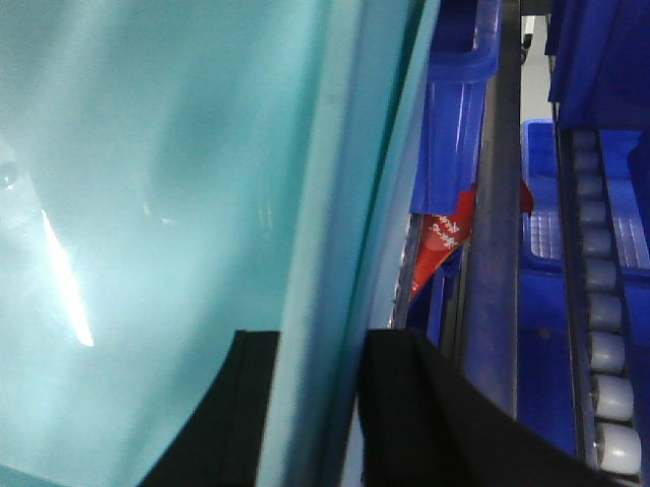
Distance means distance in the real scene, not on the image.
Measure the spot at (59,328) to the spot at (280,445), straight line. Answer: 159 mm
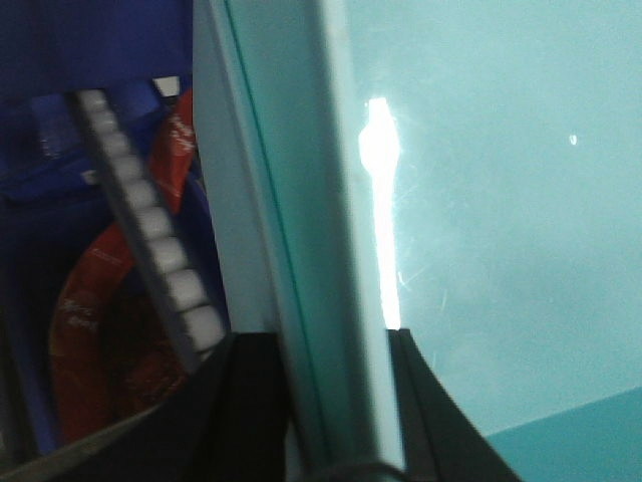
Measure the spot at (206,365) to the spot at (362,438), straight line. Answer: 33 mm
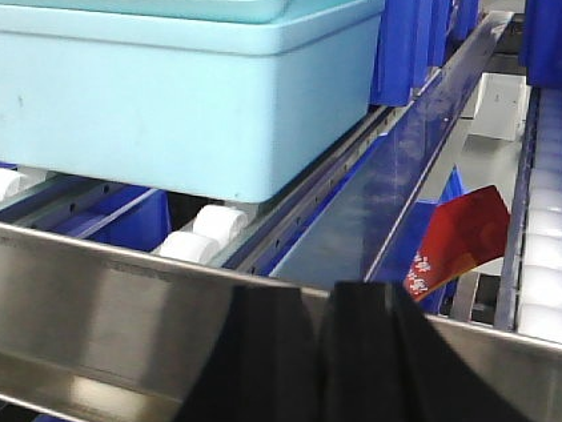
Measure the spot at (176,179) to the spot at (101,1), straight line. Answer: 105 mm
